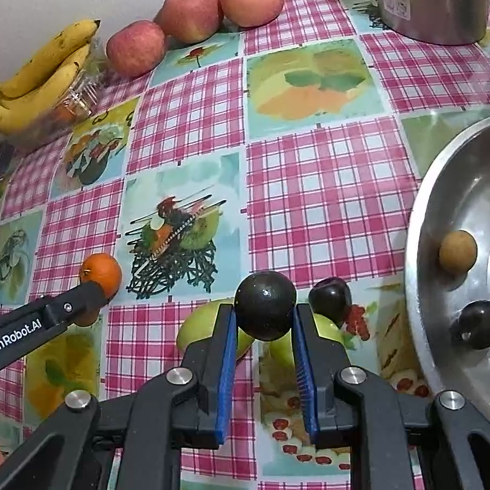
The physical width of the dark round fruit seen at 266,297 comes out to 22 millimeters.
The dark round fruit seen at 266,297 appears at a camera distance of 114 millimeters.
